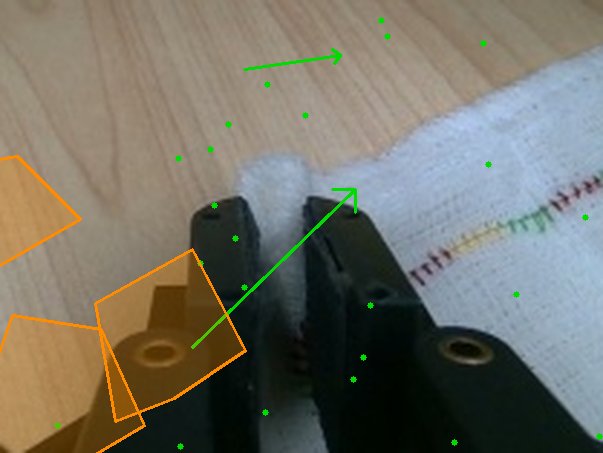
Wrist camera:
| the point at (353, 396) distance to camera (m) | 0.08 |
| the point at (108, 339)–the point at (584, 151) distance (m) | 0.10 |
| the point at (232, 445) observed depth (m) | 0.07 |
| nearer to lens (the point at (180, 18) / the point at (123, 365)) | point at (123, 365) |
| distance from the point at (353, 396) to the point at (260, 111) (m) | 0.07 |
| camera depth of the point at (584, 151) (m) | 0.13 |
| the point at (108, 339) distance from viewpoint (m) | 0.11 |
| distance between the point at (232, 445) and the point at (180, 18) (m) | 0.10 |
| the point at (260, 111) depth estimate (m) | 0.13 |
